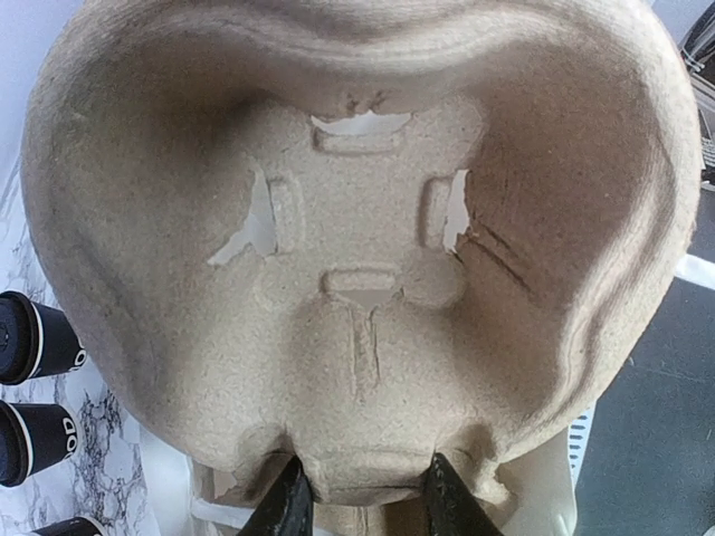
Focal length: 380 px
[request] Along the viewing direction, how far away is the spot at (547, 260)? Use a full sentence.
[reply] The picture puts the spot at (547, 260) at a depth of 7 cm.
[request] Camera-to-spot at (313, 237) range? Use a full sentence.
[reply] The spot at (313, 237) lies at roughly 9 cm from the camera.
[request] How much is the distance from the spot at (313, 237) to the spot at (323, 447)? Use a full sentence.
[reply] The distance of the spot at (313, 237) from the spot at (323, 447) is about 5 cm.
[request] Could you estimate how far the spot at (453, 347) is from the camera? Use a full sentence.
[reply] The spot at (453, 347) has a depth from the camera of 9 cm.
